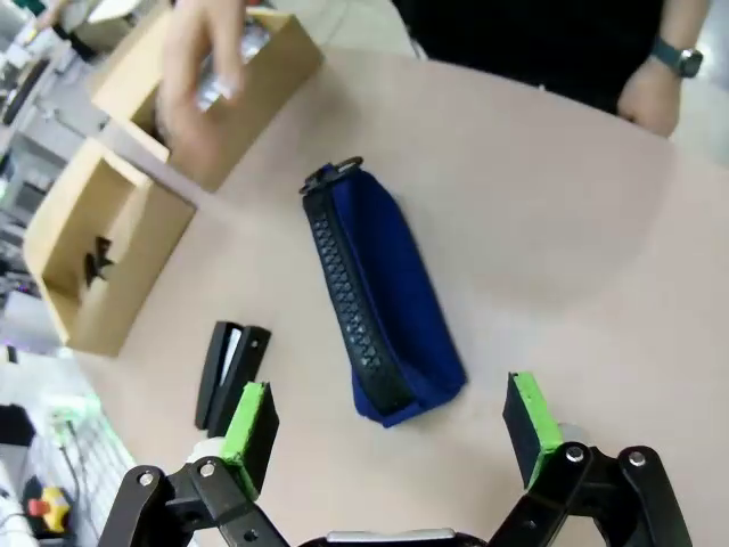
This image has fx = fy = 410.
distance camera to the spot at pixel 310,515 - 334 millimetres
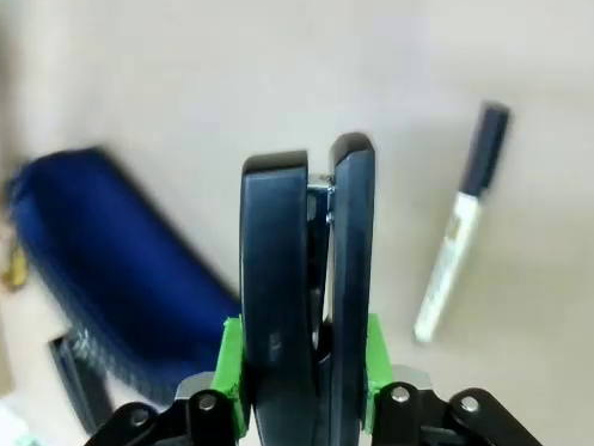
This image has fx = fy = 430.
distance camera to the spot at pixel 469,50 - 205 millimetres
